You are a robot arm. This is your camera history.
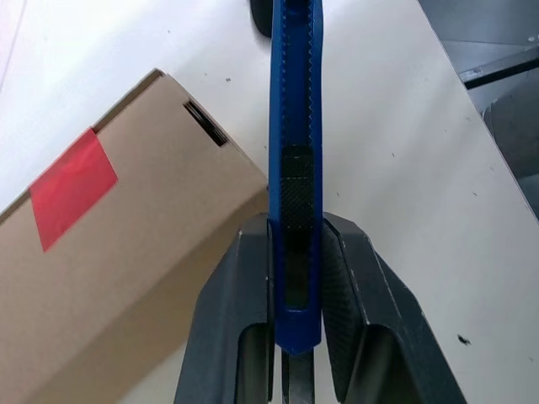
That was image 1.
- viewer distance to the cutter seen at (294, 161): 3.6 inches
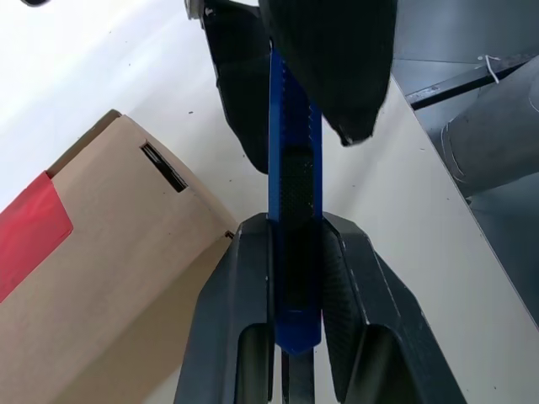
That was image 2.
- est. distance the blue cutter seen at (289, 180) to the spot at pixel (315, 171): 0.3 inches
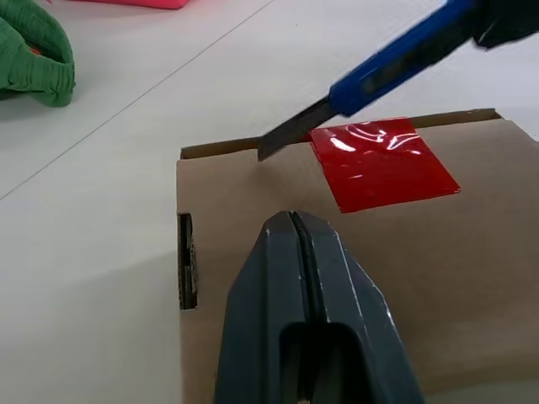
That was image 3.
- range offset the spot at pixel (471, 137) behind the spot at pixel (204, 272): 1.8 inches
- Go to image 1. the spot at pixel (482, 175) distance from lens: 6.2 inches
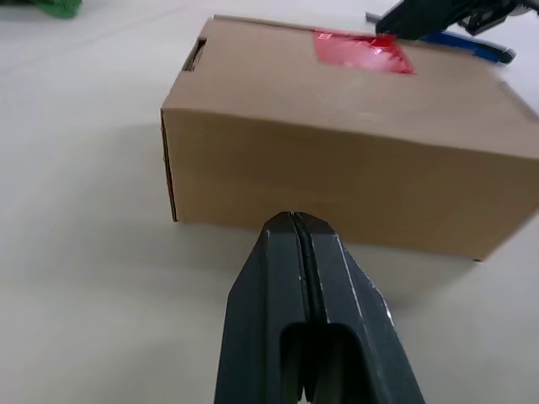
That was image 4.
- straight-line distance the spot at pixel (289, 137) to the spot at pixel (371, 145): 1.0 inches
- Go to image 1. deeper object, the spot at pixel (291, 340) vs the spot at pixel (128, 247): the spot at pixel (128, 247)
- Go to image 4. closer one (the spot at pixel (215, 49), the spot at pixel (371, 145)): the spot at pixel (371, 145)
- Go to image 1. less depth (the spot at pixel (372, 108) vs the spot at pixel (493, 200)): the spot at pixel (493, 200)
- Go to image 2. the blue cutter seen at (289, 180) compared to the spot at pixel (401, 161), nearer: the blue cutter seen at (289, 180)
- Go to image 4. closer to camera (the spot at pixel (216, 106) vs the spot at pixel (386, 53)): the spot at pixel (216, 106)
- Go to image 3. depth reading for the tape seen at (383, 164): 5.4 inches
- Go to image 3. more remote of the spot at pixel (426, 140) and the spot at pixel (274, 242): the spot at pixel (426, 140)
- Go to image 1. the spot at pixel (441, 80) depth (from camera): 7.3 inches
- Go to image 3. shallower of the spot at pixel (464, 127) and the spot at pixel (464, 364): the spot at pixel (464, 364)
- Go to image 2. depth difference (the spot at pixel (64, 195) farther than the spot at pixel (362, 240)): 3.0 inches
